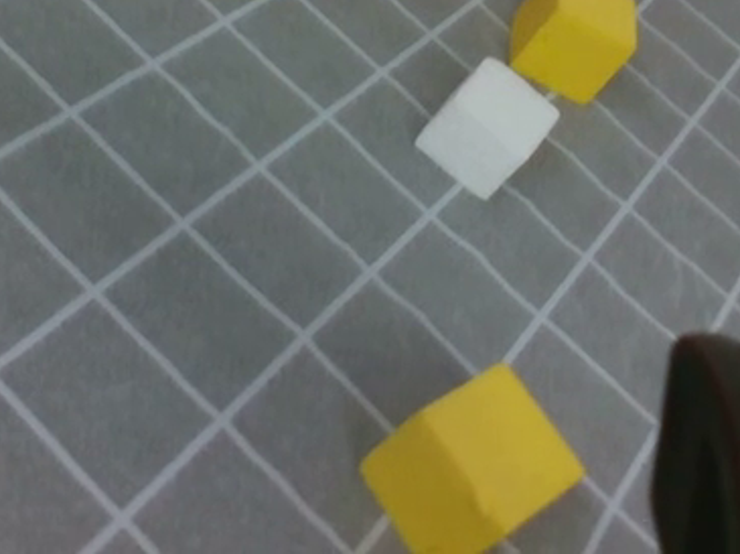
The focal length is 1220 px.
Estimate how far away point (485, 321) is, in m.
0.383
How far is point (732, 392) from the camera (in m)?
0.101
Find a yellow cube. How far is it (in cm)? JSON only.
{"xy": [574, 27], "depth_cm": 45.8}
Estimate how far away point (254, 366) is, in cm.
33.5
